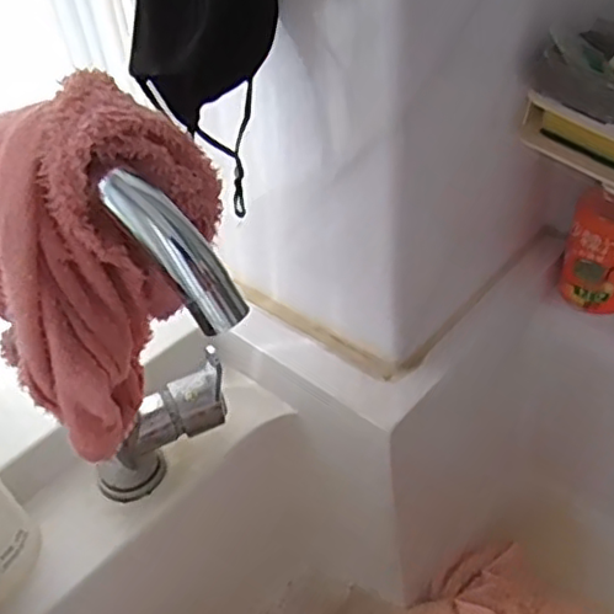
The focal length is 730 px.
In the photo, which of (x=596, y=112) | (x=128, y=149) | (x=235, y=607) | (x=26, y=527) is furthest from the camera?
(x=235, y=607)

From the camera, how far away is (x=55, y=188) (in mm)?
299

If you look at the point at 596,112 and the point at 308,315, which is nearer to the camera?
the point at 596,112

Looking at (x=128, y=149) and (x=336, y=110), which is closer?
(x=128, y=149)

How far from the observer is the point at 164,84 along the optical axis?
1.468 ft

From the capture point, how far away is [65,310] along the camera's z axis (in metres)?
0.334

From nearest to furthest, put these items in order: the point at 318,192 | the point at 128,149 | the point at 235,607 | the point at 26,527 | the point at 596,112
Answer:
the point at 128,149 → the point at 596,112 → the point at 26,527 → the point at 318,192 → the point at 235,607

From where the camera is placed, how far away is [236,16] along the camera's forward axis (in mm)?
413

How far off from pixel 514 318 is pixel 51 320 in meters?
0.390

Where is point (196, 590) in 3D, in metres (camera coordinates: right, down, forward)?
(-0.091, 0.237, 0.630)

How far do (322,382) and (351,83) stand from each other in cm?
22.2

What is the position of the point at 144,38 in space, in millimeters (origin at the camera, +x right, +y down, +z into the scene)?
(-92, -154, 427)

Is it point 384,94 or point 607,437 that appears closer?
point 384,94

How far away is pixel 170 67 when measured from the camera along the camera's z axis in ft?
1.394

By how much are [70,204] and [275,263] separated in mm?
321

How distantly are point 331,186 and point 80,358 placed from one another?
28.5 cm

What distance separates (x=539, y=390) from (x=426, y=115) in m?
0.267

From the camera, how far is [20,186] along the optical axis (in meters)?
0.301

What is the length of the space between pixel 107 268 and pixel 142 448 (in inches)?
8.74

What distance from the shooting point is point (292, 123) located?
0.549m

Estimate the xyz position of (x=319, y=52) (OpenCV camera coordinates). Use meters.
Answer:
(0.010, -0.178, 0.506)

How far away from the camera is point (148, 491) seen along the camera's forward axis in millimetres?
548

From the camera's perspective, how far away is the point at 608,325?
1.962 ft
